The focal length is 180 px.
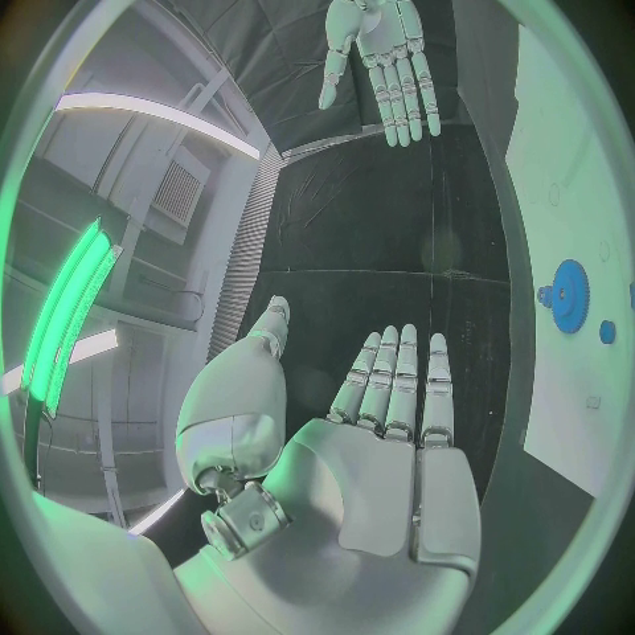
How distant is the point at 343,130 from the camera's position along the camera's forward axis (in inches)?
37.20

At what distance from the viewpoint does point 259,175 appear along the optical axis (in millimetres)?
1444

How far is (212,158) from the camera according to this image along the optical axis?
5.157ft

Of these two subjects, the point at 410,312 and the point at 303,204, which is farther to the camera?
the point at 303,204

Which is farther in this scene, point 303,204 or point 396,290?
point 303,204

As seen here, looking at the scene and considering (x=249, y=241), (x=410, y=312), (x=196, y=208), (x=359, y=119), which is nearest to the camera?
(x=410, y=312)

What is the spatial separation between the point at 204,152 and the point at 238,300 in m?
1.65

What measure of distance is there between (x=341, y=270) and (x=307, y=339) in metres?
0.31

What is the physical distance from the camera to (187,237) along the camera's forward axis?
1539 millimetres

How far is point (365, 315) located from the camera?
749mm

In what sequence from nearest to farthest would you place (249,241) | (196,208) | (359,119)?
1. (359,119)
2. (249,241)
3. (196,208)

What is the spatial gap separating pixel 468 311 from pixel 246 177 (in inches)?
78.76

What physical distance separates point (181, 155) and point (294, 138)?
1218mm

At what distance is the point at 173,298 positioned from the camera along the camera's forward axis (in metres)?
1.55

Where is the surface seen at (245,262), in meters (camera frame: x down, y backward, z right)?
(-0.336, -1.234, -0.565)

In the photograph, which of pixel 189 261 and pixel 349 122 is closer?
pixel 349 122

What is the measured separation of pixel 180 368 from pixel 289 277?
134.0 centimetres

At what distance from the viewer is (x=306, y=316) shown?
0.89 metres

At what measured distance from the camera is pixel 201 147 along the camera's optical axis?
141.7 cm

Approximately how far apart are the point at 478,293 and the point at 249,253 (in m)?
1.39

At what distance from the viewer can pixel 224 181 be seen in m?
1.63

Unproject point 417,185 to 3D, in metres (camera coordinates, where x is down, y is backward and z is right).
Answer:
(-0.526, -0.717, 0.474)

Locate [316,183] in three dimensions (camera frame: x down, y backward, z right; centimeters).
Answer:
(-70.2, -103.0, -2.9)
